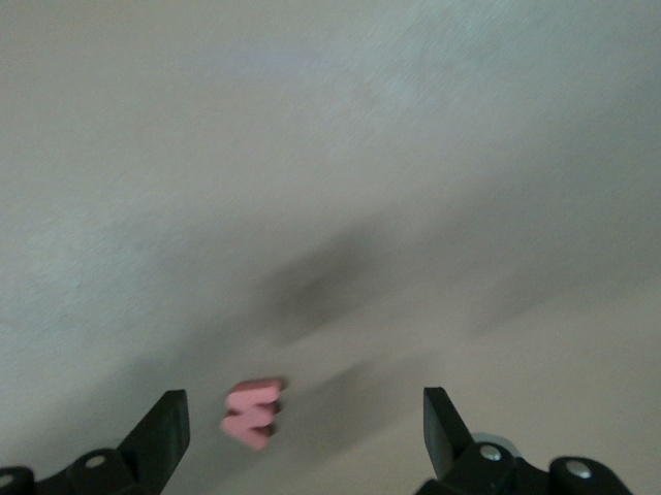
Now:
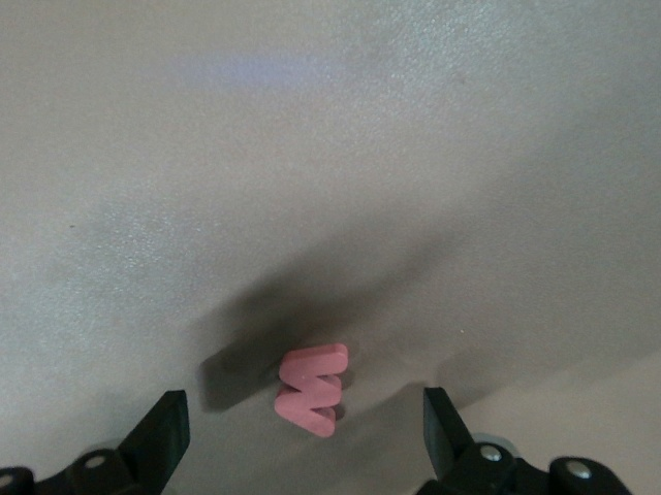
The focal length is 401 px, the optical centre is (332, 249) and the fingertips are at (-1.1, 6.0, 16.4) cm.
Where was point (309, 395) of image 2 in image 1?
[248, 418]
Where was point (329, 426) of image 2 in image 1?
[262, 441]
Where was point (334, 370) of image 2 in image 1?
[267, 400]
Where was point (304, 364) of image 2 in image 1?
[245, 395]
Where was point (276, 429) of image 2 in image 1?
[220, 443]
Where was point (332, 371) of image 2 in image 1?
[265, 401]
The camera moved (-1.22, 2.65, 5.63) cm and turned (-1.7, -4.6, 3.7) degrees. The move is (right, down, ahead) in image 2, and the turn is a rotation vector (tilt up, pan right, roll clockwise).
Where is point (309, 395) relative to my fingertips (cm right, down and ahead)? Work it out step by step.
Same point in image 1: (248, 418)
Lens distortion: small
Without the rotation = (248, 418) rotated by (1.7, 4.6, -3.7) degrees = (292, 406)
Disparity in x = 292 - 309 = -17 px
Pixels from centre = 292 - 332 = -40 px
Depth = (focal length × move right - pixels from centre × move ahead) / disparity = (401 × (-1.22) - (-40) × 5.63) / (-17) = (-489.22 - (-225.2)) / (-17) = -264.02 / (-17) = 15.5 cm
Right of the camera = (x - centre x) × depth / focal length = (309 - 332) × 15.5 / 401 = -0.9 cm
Down from the camera = (y - centre y) × depth / focal length = (395 - 249) × 15.5 / 401 = 5.6 cm
From the fingertips = (right, down, depth) - fingertips = (-0.9, 5.6, 15.5) - (-1.1, 6.0, 16.4) = (0.2, -0.4, -0.9) cm
Would the fingertips close on that exact spot? yes
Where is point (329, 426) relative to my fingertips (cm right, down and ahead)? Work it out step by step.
Same point in image 1: (262, 441)
Lens distortion: small
Without the rotation = (262, 441) rotated by (1.7, 4.6, -3.7) degrees = (307, 428)
Disparity in x = 307 - 329 = -22 px
Pixels from centre = 307 - 332 = -25 px
Depth = (focal length × move right - pixels from centre × move ahead) / disparity = (401 × (-1.22) - (-25) × 5.63) / (-22) = (-489.22 - (-140.75)) / (-22) = -348.47 / (-22) = 15.8 cm
Right of the camera = (x - centre x) × depth / focal length = (329 - 332) × 15.8 / 401 = -0.1 cm
Down from the camera = (y - centre y) × depth / focal length = (426 - 249) × 15.8 / 401 = 7.0 cm
From the fingertips = (right, down, depth) - fingertips = (-0.1, 7.0, 15.8) - (-1.1, 6.0, 16.4) = (1.0, 1.0, -0.6) cm
Would the fingertips close on that exact spot? maybe
